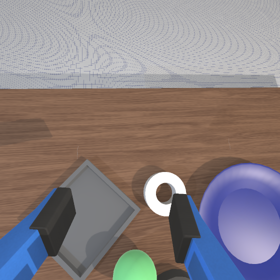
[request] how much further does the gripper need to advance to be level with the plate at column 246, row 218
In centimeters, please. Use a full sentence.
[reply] The remaining forward travel before the fingers are even with the plate at column 246, row 218 is 9.9 centimeters.
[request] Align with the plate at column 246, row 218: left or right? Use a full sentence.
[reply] The plate at column 246, row 218 lies to the gripper's right.
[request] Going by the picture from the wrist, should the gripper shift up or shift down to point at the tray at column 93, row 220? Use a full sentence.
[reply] In the gripper's camera frame, the direction toward the tray at column 93, row 220 is down.
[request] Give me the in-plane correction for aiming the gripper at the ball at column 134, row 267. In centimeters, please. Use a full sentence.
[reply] You point straight at the ball at column 134, row 267 after moving 0.5 centimeters to the right and 13.1 centimeters down.
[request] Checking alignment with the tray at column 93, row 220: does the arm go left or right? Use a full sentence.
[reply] With the gripper as reference, the tray at column 93, row 220 sits to the left.
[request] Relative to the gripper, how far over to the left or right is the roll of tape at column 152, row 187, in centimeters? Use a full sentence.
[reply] The lateral offset of the roll of tape at column 152, row 187 from the gripper fingertips is 2.9 centimeters to the right.
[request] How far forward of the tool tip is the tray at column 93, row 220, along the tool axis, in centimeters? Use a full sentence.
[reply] In the gripper's forward direction, the gap from the tips to the tray at column 93, row 220 measures 7.4 centimeters.
